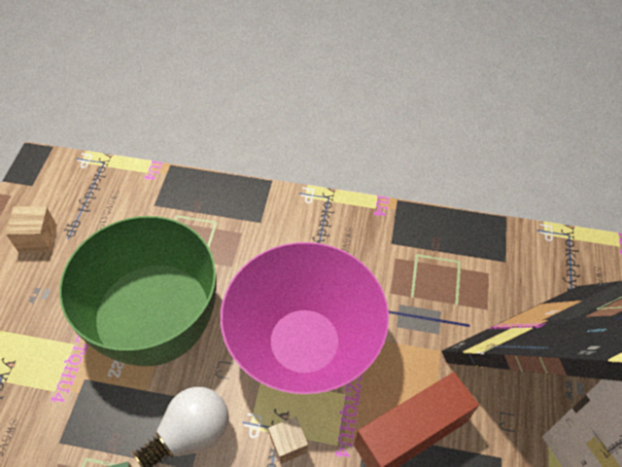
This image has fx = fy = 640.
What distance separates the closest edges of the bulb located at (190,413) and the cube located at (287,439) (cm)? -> 3 cm
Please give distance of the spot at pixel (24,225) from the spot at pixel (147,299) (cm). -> 15 cm
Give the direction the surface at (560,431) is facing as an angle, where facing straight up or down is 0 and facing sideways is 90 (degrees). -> 90 degrees
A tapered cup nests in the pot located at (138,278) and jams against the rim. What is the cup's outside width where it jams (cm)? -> 14 cm
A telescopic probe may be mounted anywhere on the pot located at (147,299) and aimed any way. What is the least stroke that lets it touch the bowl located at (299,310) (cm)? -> 1 cm
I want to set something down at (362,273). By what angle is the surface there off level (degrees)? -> 58 degrees
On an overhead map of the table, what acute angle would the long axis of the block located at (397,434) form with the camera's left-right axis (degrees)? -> 31 degrees
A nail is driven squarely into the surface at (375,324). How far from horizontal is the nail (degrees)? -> 33 degrees
